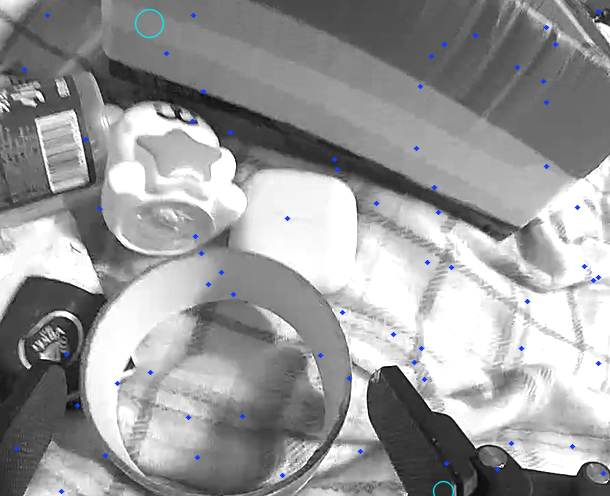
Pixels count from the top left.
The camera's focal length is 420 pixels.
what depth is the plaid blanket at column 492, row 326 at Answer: 6.9 inches.
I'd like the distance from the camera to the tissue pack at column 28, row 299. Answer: 4.8 inches.
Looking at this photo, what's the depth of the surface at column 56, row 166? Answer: 5.2 inches.
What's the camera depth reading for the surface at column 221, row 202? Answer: 5.5 inches.
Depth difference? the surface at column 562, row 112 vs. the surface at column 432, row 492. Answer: 2.2 inches.
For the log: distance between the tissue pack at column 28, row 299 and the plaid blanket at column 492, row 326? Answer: 7.4 inches.
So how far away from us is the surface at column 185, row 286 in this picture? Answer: 5.5 inches.
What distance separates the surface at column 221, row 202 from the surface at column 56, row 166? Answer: 2.5 inches.
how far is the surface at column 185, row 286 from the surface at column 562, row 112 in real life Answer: 6.1 inches.
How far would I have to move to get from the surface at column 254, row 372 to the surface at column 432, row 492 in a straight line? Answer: 3.2 inches.
